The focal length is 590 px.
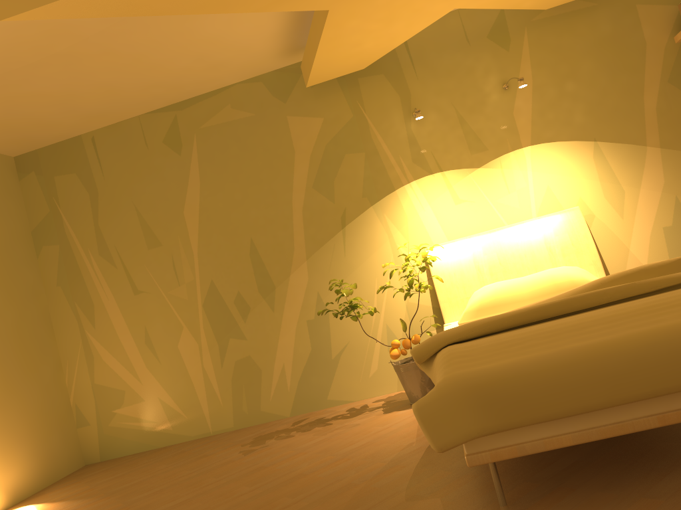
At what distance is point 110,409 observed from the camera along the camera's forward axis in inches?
171

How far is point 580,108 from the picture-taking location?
3.85 meters

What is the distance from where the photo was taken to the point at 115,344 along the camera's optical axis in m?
4.35

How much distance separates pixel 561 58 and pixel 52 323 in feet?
13.4

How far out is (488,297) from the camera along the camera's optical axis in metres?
3.29

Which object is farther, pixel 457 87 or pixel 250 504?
pixel 457 87

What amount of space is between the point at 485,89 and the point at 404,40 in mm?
684

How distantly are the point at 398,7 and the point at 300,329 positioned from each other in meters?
2.17

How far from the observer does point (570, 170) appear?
3852mm

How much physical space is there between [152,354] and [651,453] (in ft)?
11.1

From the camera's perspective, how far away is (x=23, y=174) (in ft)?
14.8

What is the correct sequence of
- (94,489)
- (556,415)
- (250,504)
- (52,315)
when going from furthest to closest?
(52,315) > (94,489) > (250,504) > (556,415)

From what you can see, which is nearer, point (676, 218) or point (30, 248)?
point (676, 218)

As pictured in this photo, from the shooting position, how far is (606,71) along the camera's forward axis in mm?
3828

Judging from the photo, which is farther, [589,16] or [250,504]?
[589,16]

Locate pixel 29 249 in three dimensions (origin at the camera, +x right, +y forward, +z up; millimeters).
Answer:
(-2328, 4416, 42)

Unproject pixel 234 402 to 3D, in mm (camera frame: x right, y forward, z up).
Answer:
(-754, 4193, -1047)

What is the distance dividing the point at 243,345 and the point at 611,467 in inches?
111

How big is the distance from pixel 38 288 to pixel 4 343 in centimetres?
58

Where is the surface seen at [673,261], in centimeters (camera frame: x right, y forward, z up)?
(143, 254, -3)

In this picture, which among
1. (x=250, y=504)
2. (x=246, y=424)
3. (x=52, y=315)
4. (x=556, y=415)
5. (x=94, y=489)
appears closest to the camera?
(x=556, y=415)

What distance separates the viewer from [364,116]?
13.4 ft

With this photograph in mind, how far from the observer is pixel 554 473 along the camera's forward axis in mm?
1910
